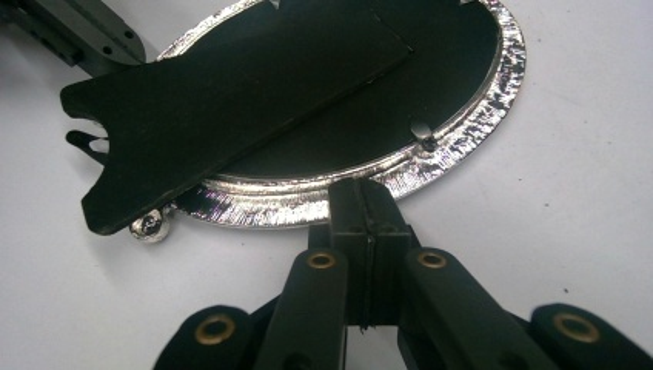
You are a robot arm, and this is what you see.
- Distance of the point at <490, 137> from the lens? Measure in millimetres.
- I'd estimate 131 mm.
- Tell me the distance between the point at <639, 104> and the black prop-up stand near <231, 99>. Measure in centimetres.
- It's about 16.4 cm.
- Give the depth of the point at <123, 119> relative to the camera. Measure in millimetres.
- 117 mm, roughly.
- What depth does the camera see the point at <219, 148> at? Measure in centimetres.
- About 9.7 cm.
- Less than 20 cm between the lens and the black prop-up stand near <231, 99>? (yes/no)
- yes
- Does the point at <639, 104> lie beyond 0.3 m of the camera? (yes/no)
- no
